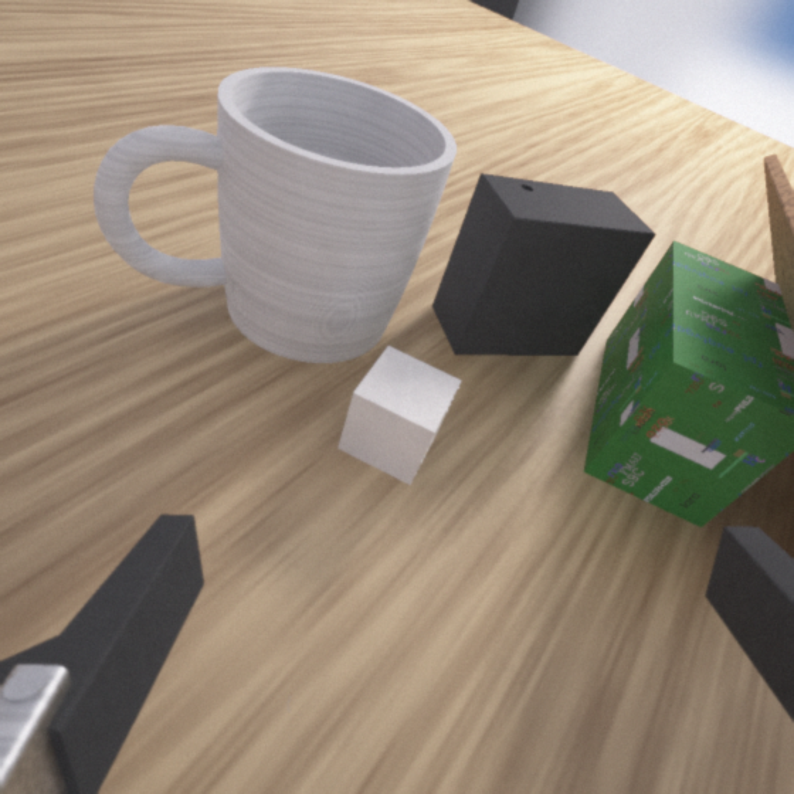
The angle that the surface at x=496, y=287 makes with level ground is 90 degrees.
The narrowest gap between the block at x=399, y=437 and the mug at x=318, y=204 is 1.9 cm.
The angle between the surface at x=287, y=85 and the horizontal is 90 degrees.
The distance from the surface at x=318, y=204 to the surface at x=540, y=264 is 9.5 cm.
